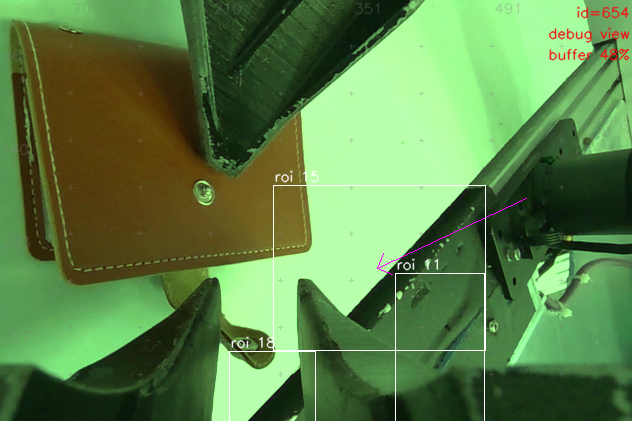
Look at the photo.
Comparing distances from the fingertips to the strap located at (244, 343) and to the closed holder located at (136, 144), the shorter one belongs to the strap.
